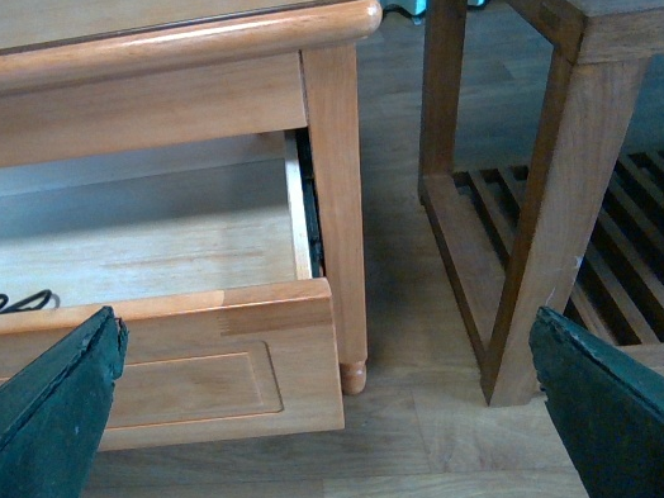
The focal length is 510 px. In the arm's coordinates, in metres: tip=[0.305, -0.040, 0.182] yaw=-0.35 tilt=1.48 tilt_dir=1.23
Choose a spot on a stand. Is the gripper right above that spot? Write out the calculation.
Stand: at (577, 85)
Where the gripper would land: below the image
Offset right in the image ~ 0.183 m
Offset up in the image ~ 0.249 m
Image right, in the arm's axes = (cos(yaw), sin(yaw)) = (cos(-0.35), sin(-0.35)) = (0.939, -0.343)
Image up, in the arm's axes = (-sin(yaw), cos(yaw)) = (0.343, 0.939)
Move = offset right * image right + offset up * image up = 0.183 * (0.939, -0.343) + 0.249 * (0.343, 0.939) = (0.257, 0.171) m
Target = tip + move = (0.305, -0.040) + (0.257, 0.171) = (0.562, 0.131) m
Distance to move = sqrt(0.257**2 + 0.171**2) = 0.309 m
Lined up (within 0.02 m)? 0.309 >= 0.02, so no
